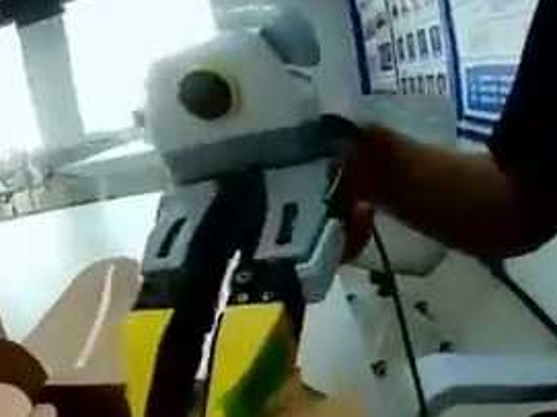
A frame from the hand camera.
- Determine whether the surface at 5,35 or the surface at 159,407 is closer to the camera. Format: JSON
- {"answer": "surface at 159,407"}
- From where this photo was taken, how far away is the surface at 134,50 (cm)? Format: JSON
- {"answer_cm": 419.4}
- distance from camera to the surface at 210,389 (cm)? Format: JSON
- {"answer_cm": 12.0}
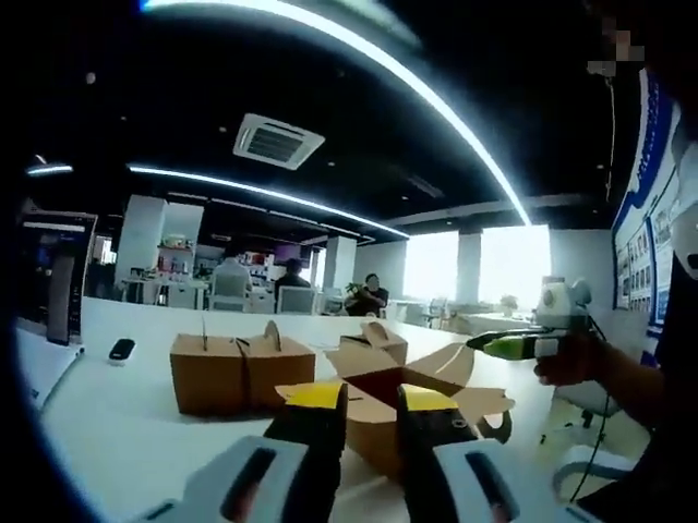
- Determine whether the surface at 563,255 or the surface at 466,236 is closer to the camera. Format: JSON
- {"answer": "surface at 563,255"}
- From where this photo was taken, how far away is the surface at 373,226 (cm)? Format: JSON
- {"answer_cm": 520.2}
- distance from camera to the surface at 442,150 (cm)? Format: JSON
- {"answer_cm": 239.0}
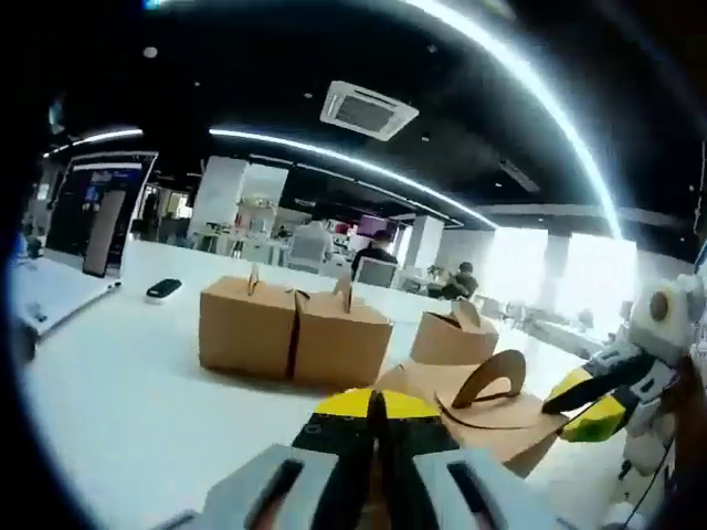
- Determine whether the surface at 172,265 or the surface at 246,380 is closer to the camera. Format: JSON
- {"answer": "surface at 246,380"}
- From where this photo was taken, how far away is the surface at 375,86 (cm)? Format: JSON
- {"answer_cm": 161.9}
- distance from camera to the surface at 228,204 (cm)? Format: JSON
- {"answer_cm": 390.7}
